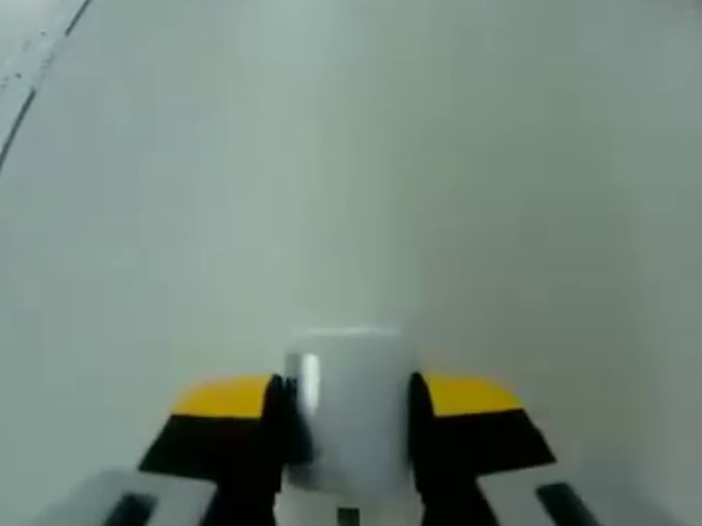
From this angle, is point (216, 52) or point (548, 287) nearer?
point (548, 287)

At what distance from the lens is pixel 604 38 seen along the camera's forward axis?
0.640ft

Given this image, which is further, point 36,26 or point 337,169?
point 36,26

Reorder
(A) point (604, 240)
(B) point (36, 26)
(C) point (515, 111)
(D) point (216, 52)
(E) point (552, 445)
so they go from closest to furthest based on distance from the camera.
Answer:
1. (E) point (552, 445)
2. (A) point (604, 240)
3. (C) point (515, 111)
4. (D) point (216, 52)
5. (B) point (36, 26)

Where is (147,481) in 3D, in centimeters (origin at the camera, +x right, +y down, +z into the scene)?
(-3.6, 4.3, 6.3)

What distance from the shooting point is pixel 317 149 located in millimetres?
176

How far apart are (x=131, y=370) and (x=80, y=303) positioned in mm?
41

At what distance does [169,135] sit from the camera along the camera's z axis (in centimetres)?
18.3

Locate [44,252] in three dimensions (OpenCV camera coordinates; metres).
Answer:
(-0.150, 0.002, 0.165)

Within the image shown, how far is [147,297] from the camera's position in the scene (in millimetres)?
158

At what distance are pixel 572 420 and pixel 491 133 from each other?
129 millimetres

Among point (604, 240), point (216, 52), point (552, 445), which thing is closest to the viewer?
point (552, 445)

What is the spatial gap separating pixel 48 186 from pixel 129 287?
8.4 centimetres

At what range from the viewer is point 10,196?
17.6 cm

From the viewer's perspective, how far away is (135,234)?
0.548ft

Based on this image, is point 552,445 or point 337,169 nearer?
point 552,445

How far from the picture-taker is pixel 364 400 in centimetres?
10.6

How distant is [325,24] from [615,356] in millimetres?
219

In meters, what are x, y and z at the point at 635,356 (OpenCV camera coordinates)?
(0.117, 0.045, 0.141)

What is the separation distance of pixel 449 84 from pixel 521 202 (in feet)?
0.227

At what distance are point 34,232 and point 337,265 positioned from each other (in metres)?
0.157

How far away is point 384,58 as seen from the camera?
7.56 inches

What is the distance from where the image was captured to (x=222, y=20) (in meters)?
0.208
